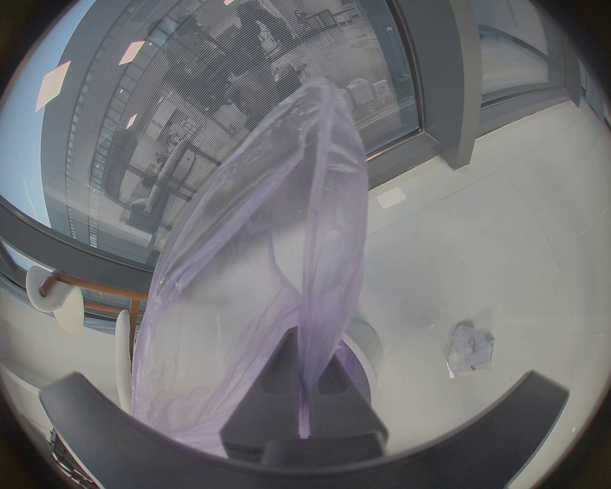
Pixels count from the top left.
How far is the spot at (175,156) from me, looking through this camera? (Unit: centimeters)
34.6 centimeters from the camera.

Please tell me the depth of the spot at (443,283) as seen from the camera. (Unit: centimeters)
I'd estimate 31.2 centimeters.

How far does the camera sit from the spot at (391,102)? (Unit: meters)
About 0.327 meters from the camera.

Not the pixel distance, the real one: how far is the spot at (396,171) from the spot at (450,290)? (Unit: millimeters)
It's about 358 millimeters.

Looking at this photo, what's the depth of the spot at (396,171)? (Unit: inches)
About 17.0 inches.

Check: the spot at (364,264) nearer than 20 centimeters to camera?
no

